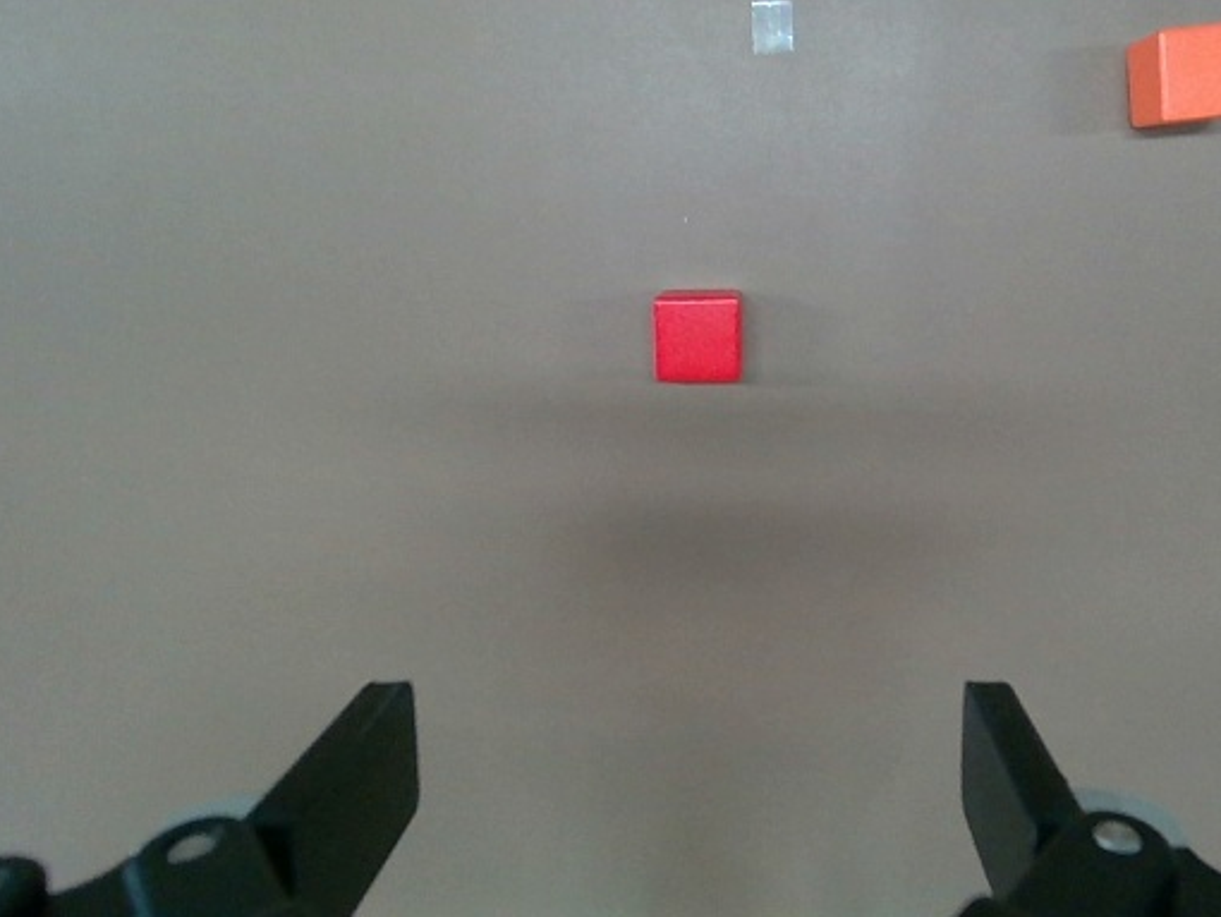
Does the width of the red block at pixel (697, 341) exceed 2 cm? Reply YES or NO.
YES

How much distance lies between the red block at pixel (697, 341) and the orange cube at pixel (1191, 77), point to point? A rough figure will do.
31 cm

